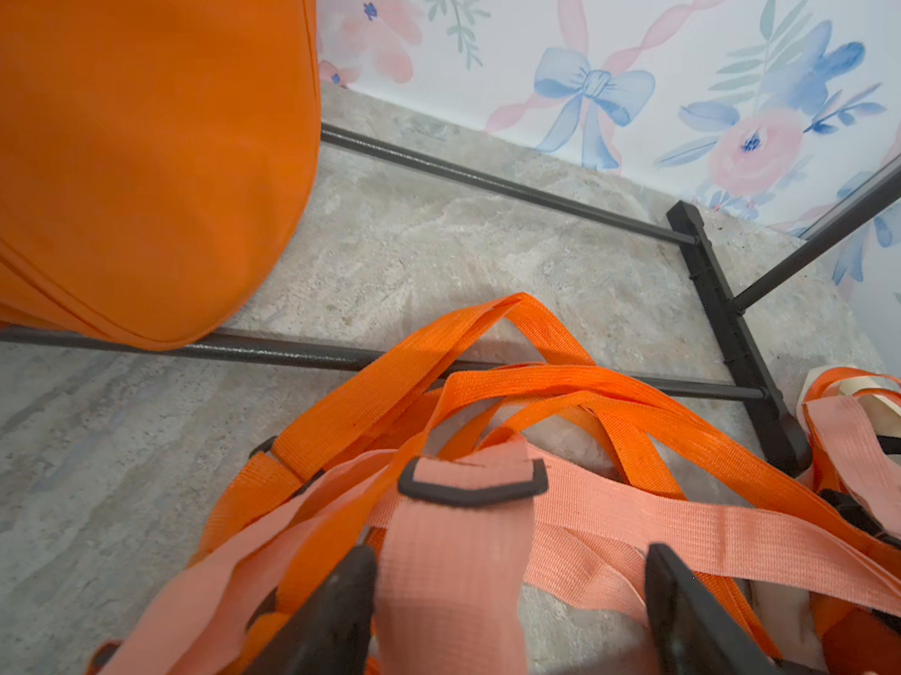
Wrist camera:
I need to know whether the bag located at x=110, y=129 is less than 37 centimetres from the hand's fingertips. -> Yes.
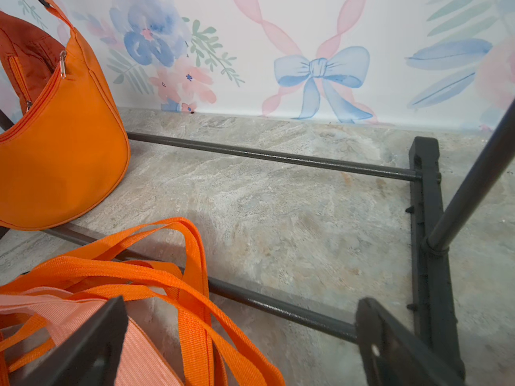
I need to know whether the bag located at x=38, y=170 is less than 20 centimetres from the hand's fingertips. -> No.
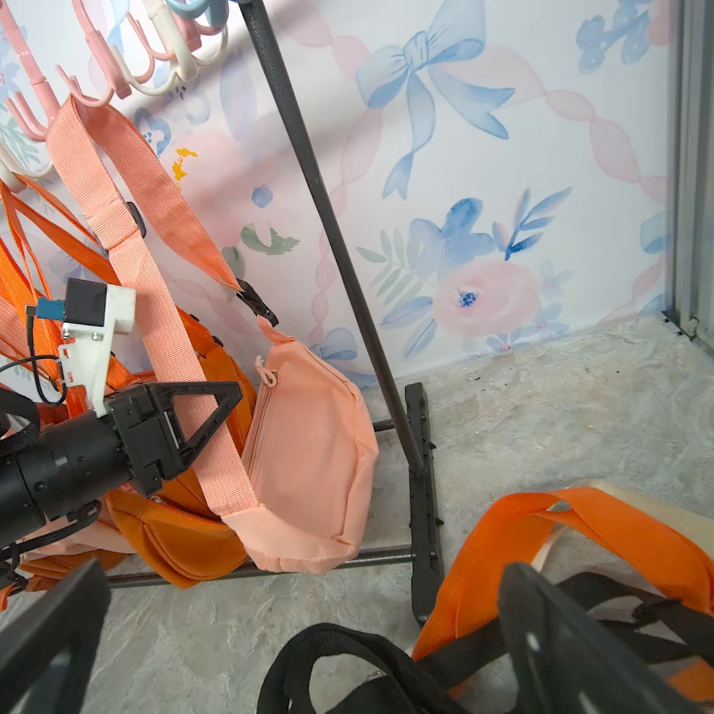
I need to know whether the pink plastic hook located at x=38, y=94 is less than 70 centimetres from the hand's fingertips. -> Yes.
